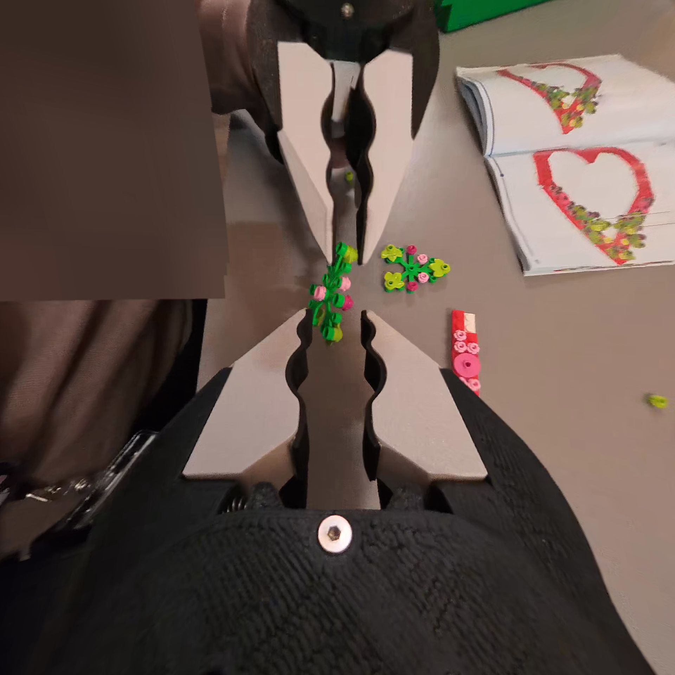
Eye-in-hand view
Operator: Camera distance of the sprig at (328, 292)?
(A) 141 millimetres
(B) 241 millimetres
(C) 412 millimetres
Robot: A
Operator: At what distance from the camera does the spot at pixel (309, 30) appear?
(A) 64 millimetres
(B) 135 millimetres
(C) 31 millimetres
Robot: B
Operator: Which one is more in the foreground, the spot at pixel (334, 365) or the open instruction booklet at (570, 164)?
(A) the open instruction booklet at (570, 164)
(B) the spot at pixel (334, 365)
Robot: B
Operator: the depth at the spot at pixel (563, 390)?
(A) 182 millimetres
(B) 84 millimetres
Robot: A
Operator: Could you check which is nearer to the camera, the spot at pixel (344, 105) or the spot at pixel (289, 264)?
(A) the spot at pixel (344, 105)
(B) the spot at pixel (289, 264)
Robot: A
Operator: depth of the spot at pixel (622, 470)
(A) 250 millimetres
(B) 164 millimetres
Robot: B
